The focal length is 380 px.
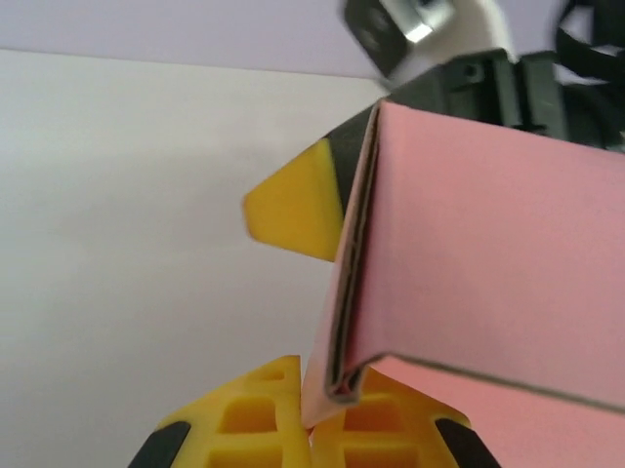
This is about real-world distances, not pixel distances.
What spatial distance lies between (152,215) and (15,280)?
0.376 ft

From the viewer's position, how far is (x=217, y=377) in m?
0.28

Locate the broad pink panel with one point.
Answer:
(489, 245)

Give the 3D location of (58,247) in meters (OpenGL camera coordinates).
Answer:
(-0.197, -0.010, -0.298)

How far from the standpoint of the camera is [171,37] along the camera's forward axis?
47.0cm

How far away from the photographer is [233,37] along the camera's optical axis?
50.9cm

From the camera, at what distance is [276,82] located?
58.8cm

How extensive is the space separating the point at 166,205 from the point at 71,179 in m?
0.08

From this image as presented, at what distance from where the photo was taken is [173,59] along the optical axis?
495mm

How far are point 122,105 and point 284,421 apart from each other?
1.481 feet

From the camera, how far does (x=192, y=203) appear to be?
377mm

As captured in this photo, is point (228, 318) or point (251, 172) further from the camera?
point (251, 172)

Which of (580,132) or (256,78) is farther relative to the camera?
(256,78)

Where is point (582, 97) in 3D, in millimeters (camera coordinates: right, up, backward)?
(96, 48, -133)

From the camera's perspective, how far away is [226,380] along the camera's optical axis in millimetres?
283

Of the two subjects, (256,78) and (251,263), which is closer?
(251,263)

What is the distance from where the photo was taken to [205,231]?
0.36 m

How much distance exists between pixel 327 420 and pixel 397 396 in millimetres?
16
